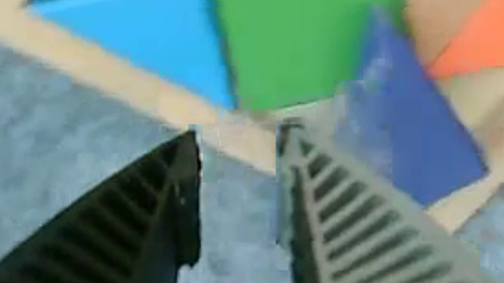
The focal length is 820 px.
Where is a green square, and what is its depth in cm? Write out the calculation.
Pixel: (296, 4)
Edge pixels: (226, 39), (401, 1)
Size in pixels = √((401 − 226)² + (39 − 1)²) = 179 px
Actual size ≈ 3.5 cm
Depth = focal length × actual size / size in pixels = 820 × 3.5 / 179 = 16.0 cm
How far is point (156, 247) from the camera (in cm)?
10.7
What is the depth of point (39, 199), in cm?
19.5
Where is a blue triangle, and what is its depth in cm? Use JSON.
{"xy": [150, 19], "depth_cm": 16.2}
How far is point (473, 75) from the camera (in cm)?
18.2
